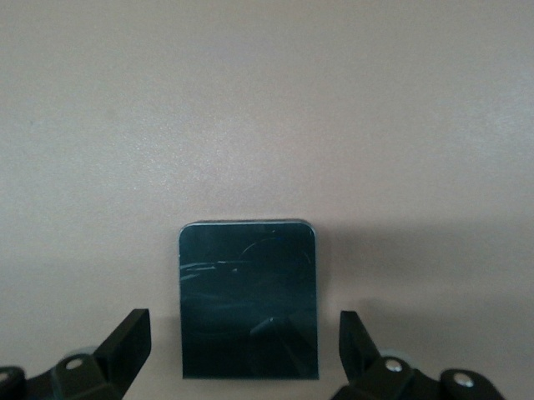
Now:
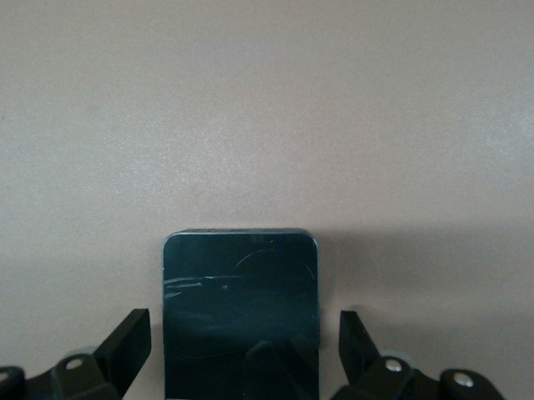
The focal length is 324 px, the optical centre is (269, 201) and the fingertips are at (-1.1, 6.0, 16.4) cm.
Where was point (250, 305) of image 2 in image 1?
[255, 286]
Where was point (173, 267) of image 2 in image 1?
[188, 253]
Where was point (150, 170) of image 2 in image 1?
[165, 168]
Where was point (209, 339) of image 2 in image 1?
[220, 317]
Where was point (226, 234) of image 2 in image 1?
[234, 224]
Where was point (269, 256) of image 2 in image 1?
[272, 244]
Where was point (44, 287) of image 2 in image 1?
[71, 275]
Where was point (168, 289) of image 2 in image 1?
[186, 272]
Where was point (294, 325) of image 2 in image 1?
[294, 303]
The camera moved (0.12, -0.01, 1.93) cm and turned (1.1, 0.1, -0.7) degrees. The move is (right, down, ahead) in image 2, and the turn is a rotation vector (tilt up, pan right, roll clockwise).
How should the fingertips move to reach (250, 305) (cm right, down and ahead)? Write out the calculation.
Match in image 1: (255, 286)
Lens distortion: small, but the parallax is too slight for a reliable depth
Estimated depth ≈ 14.7 cm
Right of the camera = (x - centre x) · depth / focal length = (250 - 269) · 14.7 / 324 = -0.9 cm
Down from the camera = (y - centre y) · depth / focal length = (305 - 201) · 14.7 / 324 = 4.7 cm
From the fingertips = (right, down, depth) - fingertips = (-0.9, 4.7, 14.7) - (-1.1, 6.0, 16.4) = (0.2, -1.3, -1.7) cm
Would closing now pinch that exact spot? maybe
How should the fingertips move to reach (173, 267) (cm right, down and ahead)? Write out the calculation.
Match in image 1: (188, 253)
Lens distortion: small, but the parallax is too slight for a reliable depth
Estimated depth ≈ 14.8 cm
Right of the camera = (x - centre x) · depth / focal length = (173 - 269) · 14.8 / 324 = -4.4 cm
Down from the camera = (y - centre y) · depth / focal length = (267 - 201) · 14.8 / 324 = 3.0 cm
From the fingertips = (right, down, depth) - fingertips = (-4.4, 3.0, 14.8) - (-1.1, 6.0, 16.4) = (-3.3, -3.0, -1.6) cm
Would closing now pinch that exact spot? no
